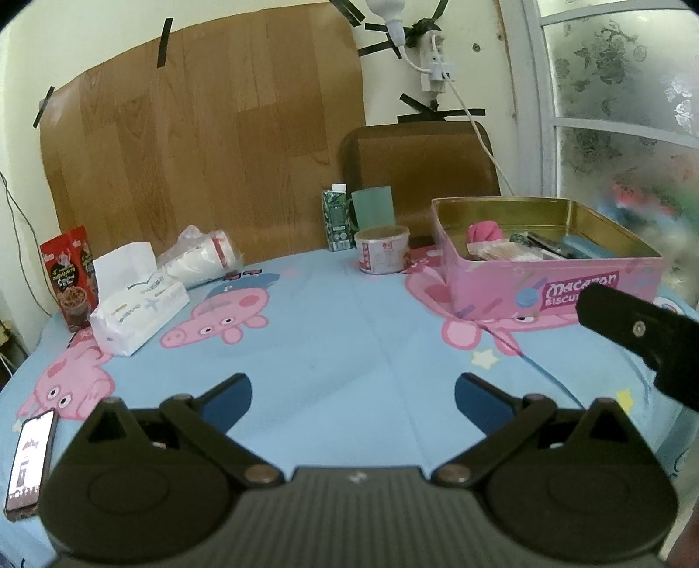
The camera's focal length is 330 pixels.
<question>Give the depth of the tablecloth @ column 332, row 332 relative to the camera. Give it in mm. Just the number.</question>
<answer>348</answer>
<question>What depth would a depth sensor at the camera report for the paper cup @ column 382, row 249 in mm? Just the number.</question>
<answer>453</answer>
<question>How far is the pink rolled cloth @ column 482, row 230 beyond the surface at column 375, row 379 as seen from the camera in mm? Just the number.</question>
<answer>156</answer>
